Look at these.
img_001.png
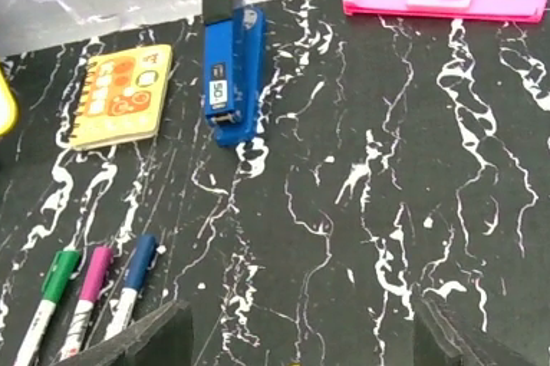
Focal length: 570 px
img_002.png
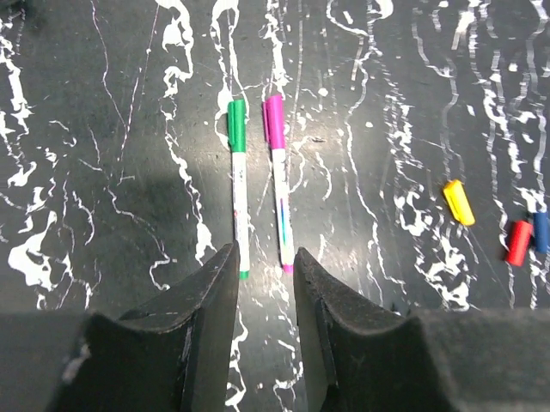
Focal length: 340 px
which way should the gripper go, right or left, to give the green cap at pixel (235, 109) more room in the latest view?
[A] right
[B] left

[A]

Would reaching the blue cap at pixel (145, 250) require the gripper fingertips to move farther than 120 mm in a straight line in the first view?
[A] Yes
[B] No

[A]

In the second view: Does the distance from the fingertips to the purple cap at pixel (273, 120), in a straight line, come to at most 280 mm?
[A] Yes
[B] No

[A]

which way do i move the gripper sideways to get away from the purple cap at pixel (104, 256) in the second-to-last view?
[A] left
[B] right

[B]

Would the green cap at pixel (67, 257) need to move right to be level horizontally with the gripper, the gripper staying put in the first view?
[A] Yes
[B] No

[A]

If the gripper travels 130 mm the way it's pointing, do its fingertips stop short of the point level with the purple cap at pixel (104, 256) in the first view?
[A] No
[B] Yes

[B]

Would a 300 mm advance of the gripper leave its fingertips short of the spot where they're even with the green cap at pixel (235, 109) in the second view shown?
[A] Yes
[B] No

[B]

